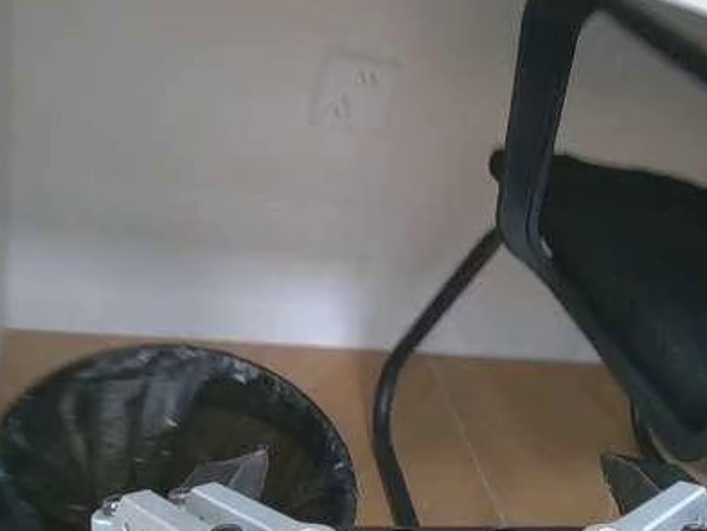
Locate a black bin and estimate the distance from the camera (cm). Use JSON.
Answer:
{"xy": [143, 443], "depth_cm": 51.0}

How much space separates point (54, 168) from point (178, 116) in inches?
6.15

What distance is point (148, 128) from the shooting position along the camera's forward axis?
28.60 inches

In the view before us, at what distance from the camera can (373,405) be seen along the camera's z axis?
2.858 feet

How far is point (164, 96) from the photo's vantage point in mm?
707

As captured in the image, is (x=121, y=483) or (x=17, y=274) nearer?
(x=121, y=483)

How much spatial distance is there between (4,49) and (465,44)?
1.543ft

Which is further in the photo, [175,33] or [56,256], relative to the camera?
[56,256]

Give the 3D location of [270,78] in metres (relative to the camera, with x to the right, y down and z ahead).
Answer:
(-0.090, -0.208, 0.708)

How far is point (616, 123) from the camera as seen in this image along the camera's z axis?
774 mm

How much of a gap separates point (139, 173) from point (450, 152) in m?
0.376

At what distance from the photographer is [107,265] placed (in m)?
0.818

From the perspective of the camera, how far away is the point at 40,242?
31.05 inches

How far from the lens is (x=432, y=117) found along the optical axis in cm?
75.6

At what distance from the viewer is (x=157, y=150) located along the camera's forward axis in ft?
2.430

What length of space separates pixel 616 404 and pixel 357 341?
445 millimetres

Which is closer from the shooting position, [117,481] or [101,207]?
[117,481]

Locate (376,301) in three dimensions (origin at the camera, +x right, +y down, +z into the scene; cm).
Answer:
(3.7, 5.4, 90.5)
